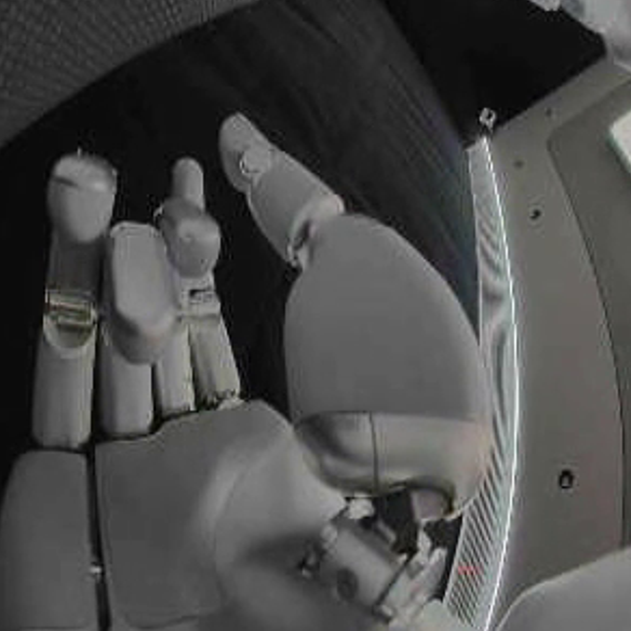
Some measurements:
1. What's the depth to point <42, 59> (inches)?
3.6 inches.
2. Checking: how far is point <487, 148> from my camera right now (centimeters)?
221.8 centimeters.
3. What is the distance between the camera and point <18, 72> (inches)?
3.2 inches.
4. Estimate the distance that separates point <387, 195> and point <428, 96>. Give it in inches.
51.0 inches.
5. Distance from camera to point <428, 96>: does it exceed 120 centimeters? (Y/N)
Y.
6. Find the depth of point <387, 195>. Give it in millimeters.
1218 millimeters.
